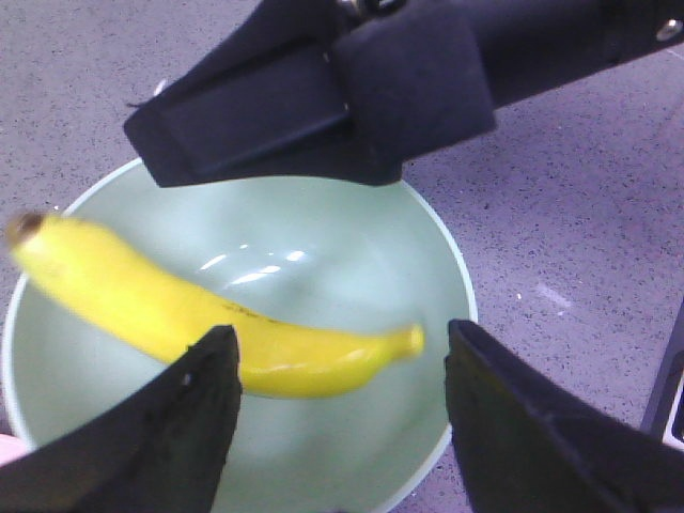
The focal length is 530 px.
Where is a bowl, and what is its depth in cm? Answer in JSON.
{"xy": [322, 236], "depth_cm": 31.6}
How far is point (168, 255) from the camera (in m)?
0.297
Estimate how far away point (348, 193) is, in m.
0.297
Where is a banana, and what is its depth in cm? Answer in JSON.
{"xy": [161, 305], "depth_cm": 23.3}
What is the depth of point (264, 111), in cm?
13.9
